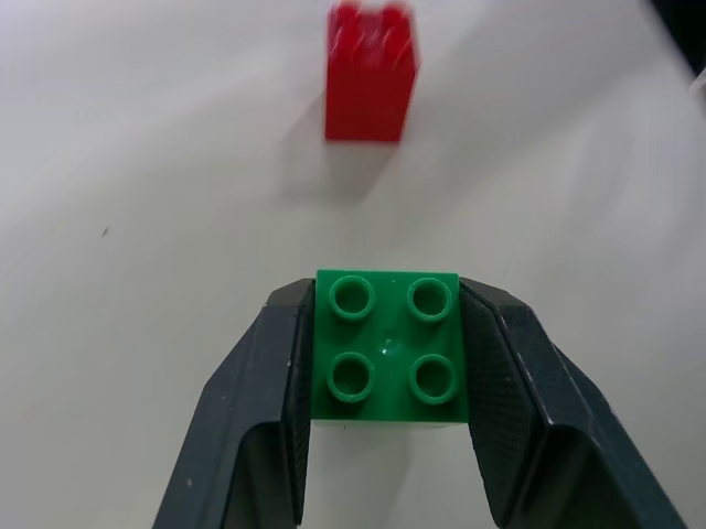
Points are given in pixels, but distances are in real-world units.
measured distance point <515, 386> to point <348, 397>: 3.3 centimeters.
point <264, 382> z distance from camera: 6.3 centimeters.
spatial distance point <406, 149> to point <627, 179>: 8.9 centimeters.
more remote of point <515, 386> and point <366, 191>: Point <366, 191>.
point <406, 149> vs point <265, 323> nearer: Point <265, 323>.
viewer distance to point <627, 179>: 17.2 centimeters.
